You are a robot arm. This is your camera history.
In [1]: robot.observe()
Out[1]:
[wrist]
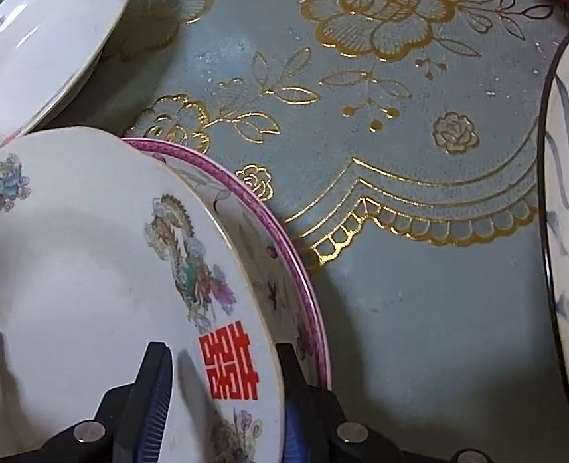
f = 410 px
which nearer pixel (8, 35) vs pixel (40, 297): Pixel (40, 297).
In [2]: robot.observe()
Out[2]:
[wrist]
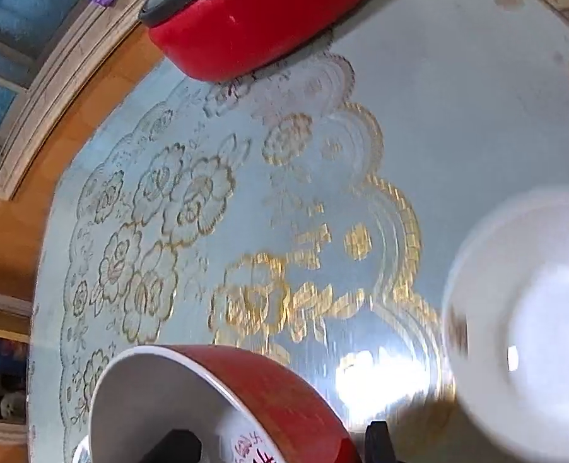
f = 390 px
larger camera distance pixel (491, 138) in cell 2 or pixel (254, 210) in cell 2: Pixel (254, 210) in cell 2.
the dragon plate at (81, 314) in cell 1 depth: 15.2 cm.
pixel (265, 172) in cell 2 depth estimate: 35.8 cm.
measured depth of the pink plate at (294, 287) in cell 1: 12.7 cm.
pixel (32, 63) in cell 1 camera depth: 24.2 cm.
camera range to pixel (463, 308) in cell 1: 14.1 cm.
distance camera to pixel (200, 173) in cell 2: 43.1 cm.
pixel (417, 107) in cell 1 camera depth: 16.9 cm.
